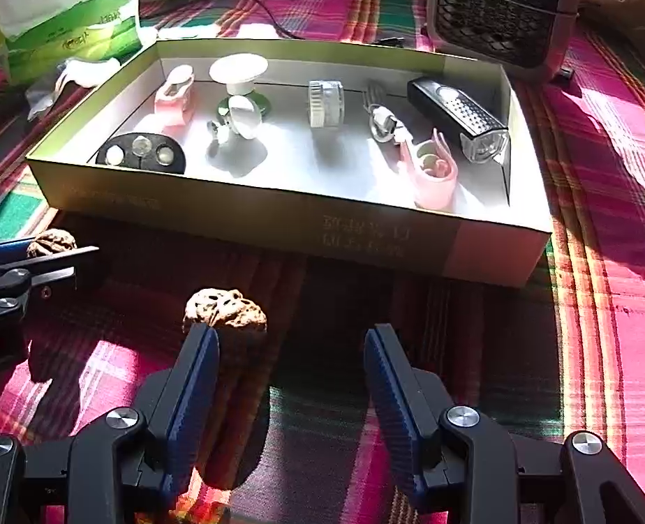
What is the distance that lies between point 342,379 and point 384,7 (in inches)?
15.96

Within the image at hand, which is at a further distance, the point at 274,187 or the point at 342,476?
the point at 274,187

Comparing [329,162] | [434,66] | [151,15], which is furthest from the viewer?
[151,15]

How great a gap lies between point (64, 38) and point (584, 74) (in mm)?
479

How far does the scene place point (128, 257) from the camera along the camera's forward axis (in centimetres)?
18.5

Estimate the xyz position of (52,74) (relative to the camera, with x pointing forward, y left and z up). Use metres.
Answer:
(0.286, 0.228, 0.156)

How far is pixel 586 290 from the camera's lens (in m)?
0.172

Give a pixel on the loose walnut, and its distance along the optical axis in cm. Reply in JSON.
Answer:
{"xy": [225, 309], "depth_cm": 13.4}

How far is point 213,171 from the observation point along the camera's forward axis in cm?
21.9

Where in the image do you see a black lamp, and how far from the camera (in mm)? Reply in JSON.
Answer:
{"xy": [459, 117], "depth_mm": 214}

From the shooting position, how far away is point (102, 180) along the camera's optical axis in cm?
17.2

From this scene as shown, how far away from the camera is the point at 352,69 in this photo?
0.844ft

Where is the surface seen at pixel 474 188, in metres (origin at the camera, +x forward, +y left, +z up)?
(0.211, -0.079, 0.037)

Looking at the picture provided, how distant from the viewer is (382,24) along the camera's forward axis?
36.2cm

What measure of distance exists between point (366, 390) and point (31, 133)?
29.2 cm

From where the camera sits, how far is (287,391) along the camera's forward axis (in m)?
0.148

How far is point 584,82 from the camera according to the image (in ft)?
1.009

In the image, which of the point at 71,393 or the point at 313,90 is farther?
the point at 313,90

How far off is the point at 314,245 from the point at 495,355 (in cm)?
8.6
